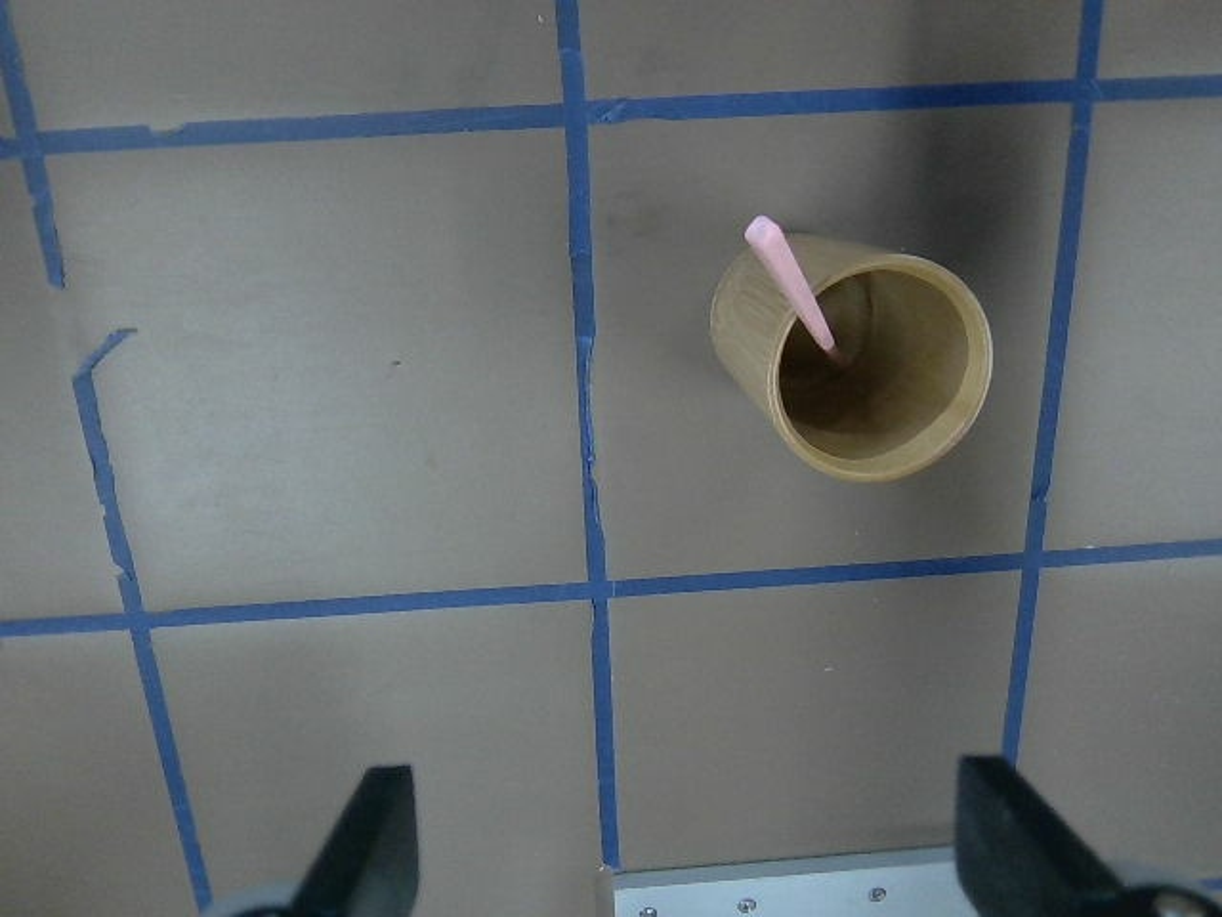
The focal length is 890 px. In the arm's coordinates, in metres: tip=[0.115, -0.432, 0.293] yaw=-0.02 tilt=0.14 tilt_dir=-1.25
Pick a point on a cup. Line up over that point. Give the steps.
Cup: at (875, 415)
Spot straight below the gripper: (611, 431)
Offset right in the picture ≈ 0.108 m
Offset up in the picture ≈ 0.020 m
Picture right, in the arm's axes = (cos(yaw), sin(yaw)) = (cos(-0.02), sin(-0.02)) = (1.000, -0.020)
Picture up, in the arm's axes = (-sin(yaw), cos(yaw)) = (0.020, 1.000)
Move = offset right × picture right + offset up × picture up = 0.108 × (1.000, -0.020) + 0.020 × (0.020, 1.000) = (0.108, 0.018) m
Goal = tip + move = (0.115, -0.432) + (0.108, 0.018) = (0.223, -0.414) m
Length of the move = √(0.108² + 0.018²) = 0.109 m
Lined up before moving (within 0.02 m)? 0.109 ≥ 0.02, so no
